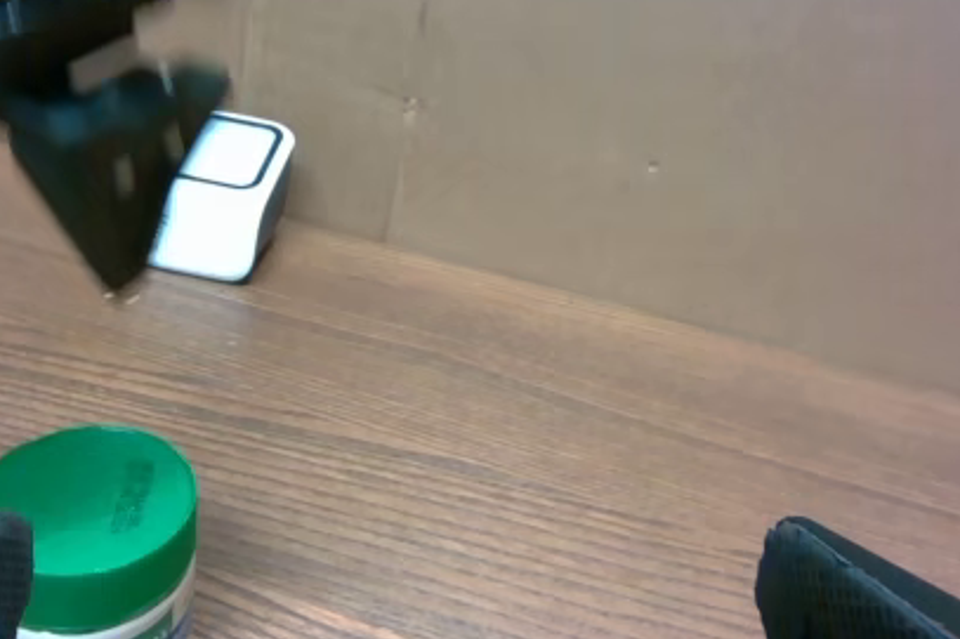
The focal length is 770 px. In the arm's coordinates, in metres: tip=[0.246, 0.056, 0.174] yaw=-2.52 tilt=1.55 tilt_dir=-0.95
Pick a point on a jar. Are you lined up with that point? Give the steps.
Jar: at (102, 489)
Where the gripper would land if it went straight down: below the picture
Gap right in the picture ≈ -0.076 m
Gap up in the picture ≈ 0.114 m
Picture right, in the arm's axes = (cos(yaw), sin(yaw)) = (cos(-2.52), sin(-2.52)) = (-0.813, -0.582)
Picture up, in the arm's axes = (-sin(yaw), cos(yaw)) = (0.582, -0.813)
Move = gap right × picture right + gap up × picture up = -0.076 × (-0.813, -0.582) + 0.114 × (0.582, -0.813) = (0.128, -0.048) m
Target = tip + move = (0.246, 0.056) + (0.128, -0.048) = (0.374, 0.008) m
Distance to move = √(0.128² + (-0.048)²) = 0.137 m
Lined up (within 0.02 m)? 0.137 ≥ 0.02, so no
